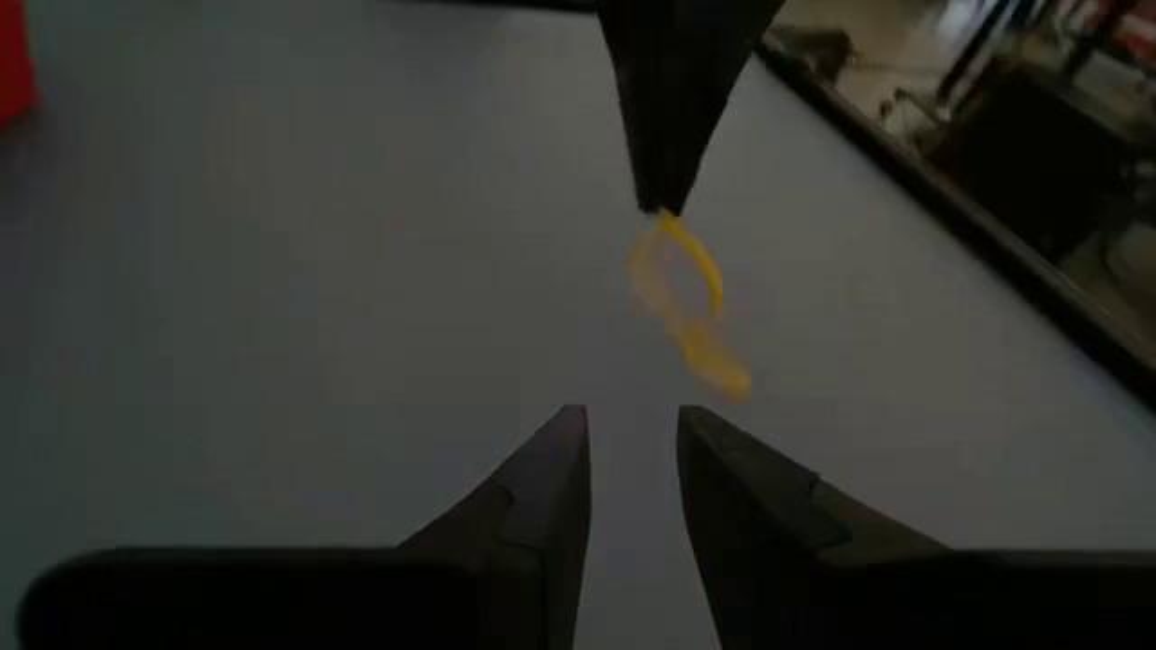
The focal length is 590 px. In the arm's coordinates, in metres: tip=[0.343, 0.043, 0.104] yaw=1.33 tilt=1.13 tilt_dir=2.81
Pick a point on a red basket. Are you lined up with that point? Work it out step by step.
Red basket: at (18, 87)
Going straight down, the gripper lands at: (547, 629)
Gap right in the image ≈ -0.290 m
Gap up in the image ≈ 0.237 m
Image right, in the arm's axes = (cos(yaw), sin(yaw)) = (cos(1.33), sin(1.33)) = (0.238, 0.971)
Image up, in the arm's axes = (-sin(yaw), cos(yaw)) = (-0.971, 0.238)
Move = gap right · image right + gap up · image up = -0.290 · (0.238, 0.971) + 0.237 · (-0.971, 0.238) = (-0.299, -0.225) m
New position = tip + move = (0.343, 0.043) + (-0.299, -0.225) = (0.044, -0.182) m
Length of the move = √((-0.299)² + (-0.225)²) = 0.374 m
Lined up (within 0.02 m)? 0.374 ≥ 0.02, so no
